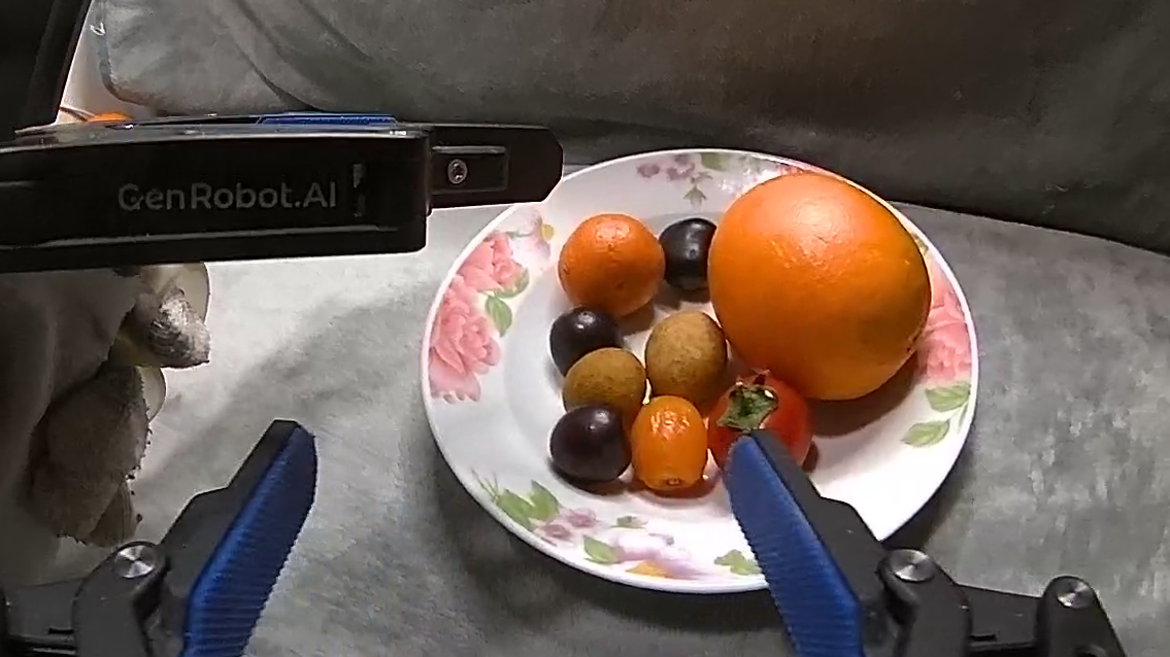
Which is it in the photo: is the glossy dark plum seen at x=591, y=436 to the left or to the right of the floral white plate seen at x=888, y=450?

Left.

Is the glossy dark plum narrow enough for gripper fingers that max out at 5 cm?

Yes.

